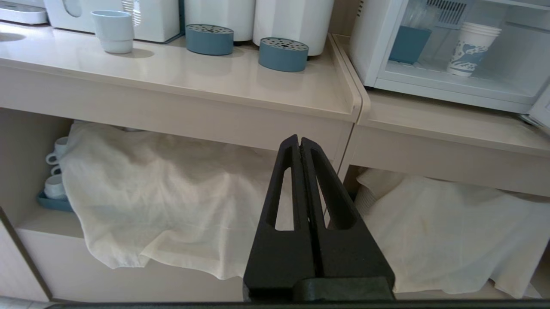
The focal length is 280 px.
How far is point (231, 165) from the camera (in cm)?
77.4
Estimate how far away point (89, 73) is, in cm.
49.8
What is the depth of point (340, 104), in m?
0.529
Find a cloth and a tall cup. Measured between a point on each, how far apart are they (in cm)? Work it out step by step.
Cloth: pixel (166, 190), depth: about 76.9 cm
Tall cup: pixel (476, 37), depth: about 57.3 cm
Difference across the image: about 79.0 cm
Depth difference = 76.9 - 57.3 = 19.6 cm
Distance = sqrt(difference across the image^2 + depth difference^2) = sqrt(79.0^2 + 19.6^2) = 81.4 cm
